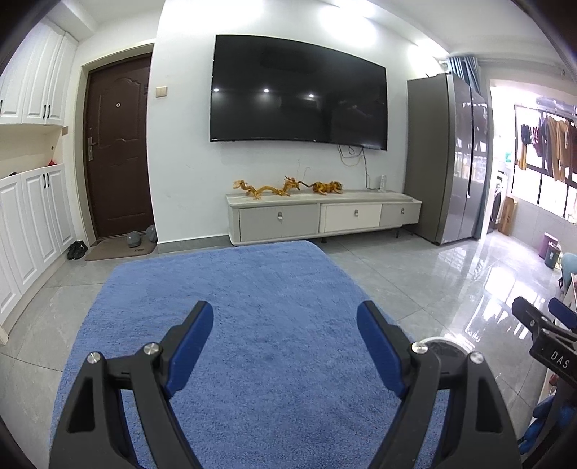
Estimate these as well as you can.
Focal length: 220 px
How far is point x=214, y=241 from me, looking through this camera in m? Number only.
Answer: 1.72
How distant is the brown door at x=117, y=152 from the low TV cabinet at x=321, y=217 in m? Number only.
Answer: 2.12
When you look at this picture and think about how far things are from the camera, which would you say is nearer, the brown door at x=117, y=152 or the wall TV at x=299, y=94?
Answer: wall TV
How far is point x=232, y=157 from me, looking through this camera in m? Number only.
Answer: 1.52
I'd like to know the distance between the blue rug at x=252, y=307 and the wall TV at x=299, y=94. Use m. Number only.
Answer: 1.63
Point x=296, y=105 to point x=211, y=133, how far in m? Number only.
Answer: 0.67
